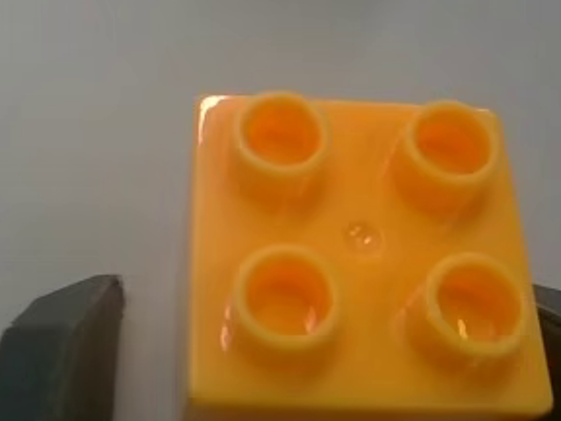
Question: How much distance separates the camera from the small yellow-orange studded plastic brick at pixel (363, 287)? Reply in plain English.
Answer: The small yellow-orange studded plastic brick at pixel (363, 287) has a depth from the camera of 7.5 centimeters.

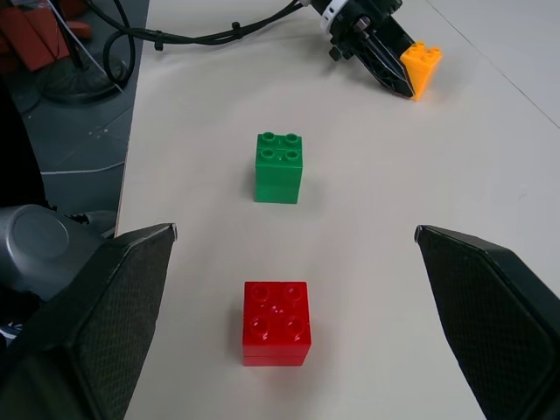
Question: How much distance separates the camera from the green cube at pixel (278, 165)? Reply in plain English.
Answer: The green cube at pixel (278, 165) has a depth from the camera of 21.8 centimeters.

